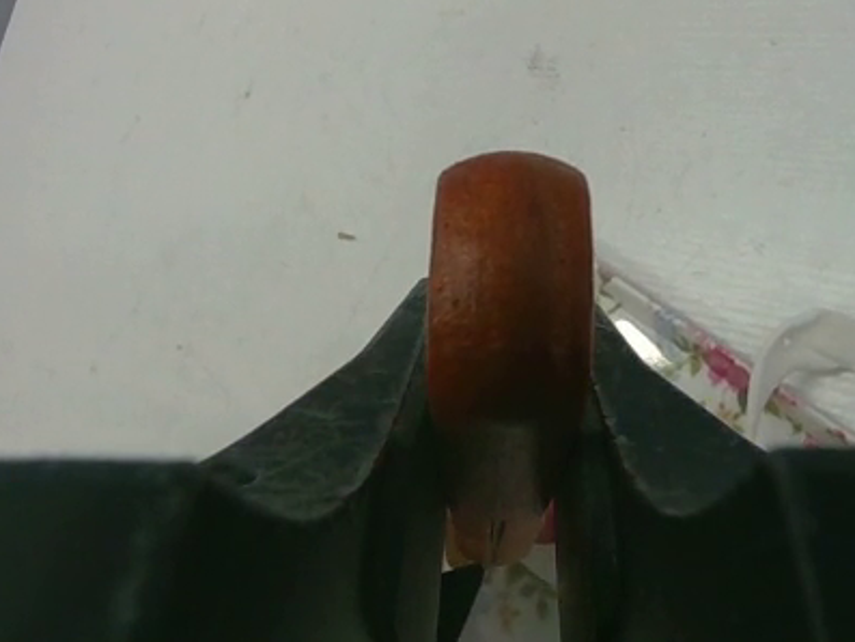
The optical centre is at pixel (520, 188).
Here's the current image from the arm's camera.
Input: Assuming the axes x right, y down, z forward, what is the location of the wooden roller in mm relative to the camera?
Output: (-1, 2, 90)
